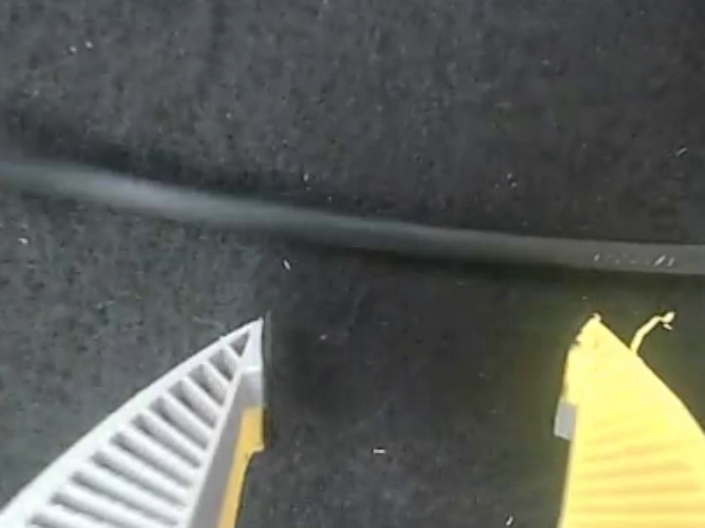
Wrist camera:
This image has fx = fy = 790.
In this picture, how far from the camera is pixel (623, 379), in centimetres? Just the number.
11
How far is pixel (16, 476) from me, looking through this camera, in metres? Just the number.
0.14
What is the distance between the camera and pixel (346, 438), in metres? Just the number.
0.14
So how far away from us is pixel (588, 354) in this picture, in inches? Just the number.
4
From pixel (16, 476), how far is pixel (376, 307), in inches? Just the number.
3
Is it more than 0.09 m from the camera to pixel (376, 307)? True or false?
true
